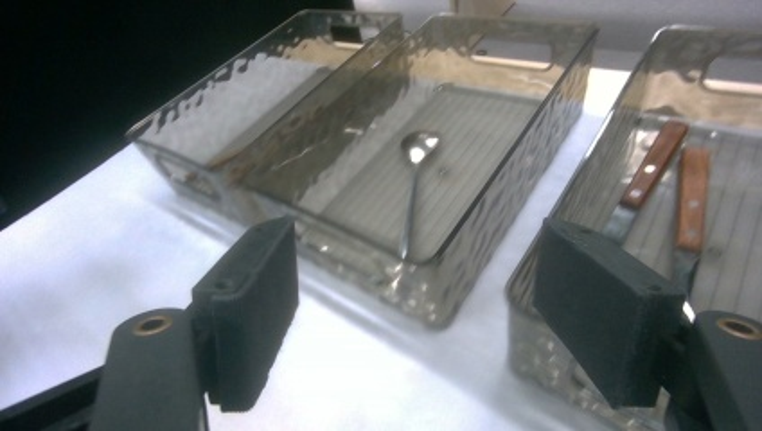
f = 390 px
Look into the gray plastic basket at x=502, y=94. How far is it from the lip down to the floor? 0.075 meters
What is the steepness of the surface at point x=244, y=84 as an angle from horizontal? 89 degrees
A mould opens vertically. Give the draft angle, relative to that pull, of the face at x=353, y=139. 13 degrees
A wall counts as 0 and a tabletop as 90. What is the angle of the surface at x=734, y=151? 89 degrees
